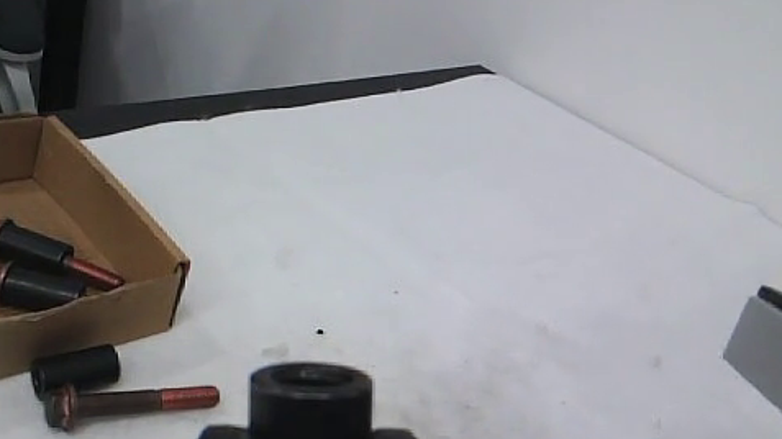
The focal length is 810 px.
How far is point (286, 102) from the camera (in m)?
0.670
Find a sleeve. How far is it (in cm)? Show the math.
Position in the image: (76, 371)
Edges: (31, 381), (118, 362)
Apparent size = √((118 - 31)² + (381 - 362)²) = 89 px
Real size ≈ 3.6 cm
Depth = focal length × real size / apparent size = 810 × 3.6 / 89 = 32.8 cm
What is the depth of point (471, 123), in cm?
72.1
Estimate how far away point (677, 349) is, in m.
0.491
